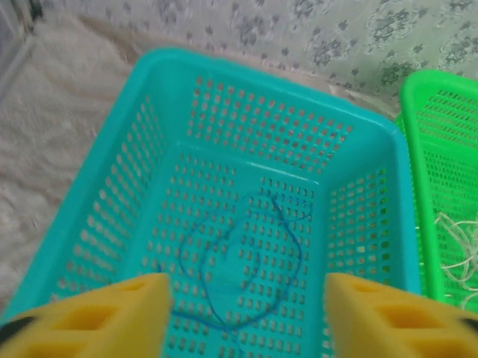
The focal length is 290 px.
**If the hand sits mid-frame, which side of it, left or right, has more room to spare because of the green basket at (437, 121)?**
left

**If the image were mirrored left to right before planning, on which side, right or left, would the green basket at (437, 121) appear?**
left

